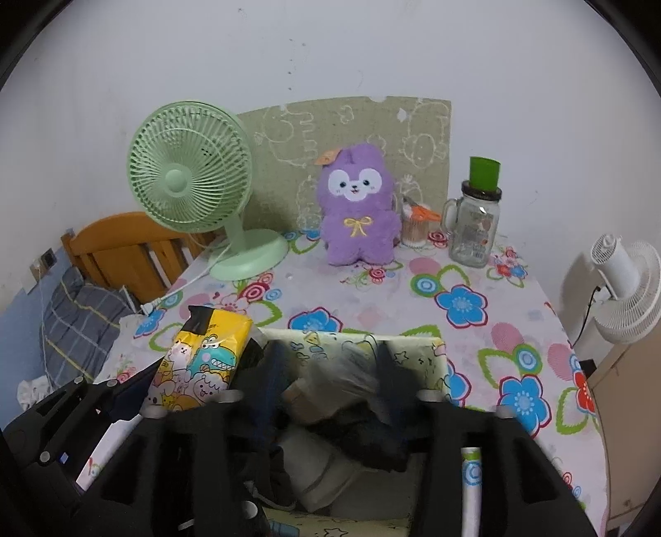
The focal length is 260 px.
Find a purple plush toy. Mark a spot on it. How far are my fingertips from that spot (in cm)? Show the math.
Where the fingertips would meet: at (330, 353), depth ~ 12.9 cm
Purple plush toy: at (361, 224), depth ~ 39.8 cm
Ahead = object depth - fingertip depth = 39.8 - 12.9 = 26.9 cm
Right of the fingertips ~ 5.2 cm
Down from the fingertips ~ -13.0 cm
Total distance = sqrt(ahead**2 + right**2 + down**2) = sqrt(26.9**2 + 5.2**2 + (-13.0)**2) = 30.3 cm
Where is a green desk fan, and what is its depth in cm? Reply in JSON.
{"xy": [189, 155], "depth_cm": 27.0}
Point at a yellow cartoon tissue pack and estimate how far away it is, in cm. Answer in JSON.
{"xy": [198, 366], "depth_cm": 10.6}
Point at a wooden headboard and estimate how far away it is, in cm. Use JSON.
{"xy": [111, 250], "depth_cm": 66.5}
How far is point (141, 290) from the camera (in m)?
0.763
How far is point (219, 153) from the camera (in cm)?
28.0
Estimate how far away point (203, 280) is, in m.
0.453
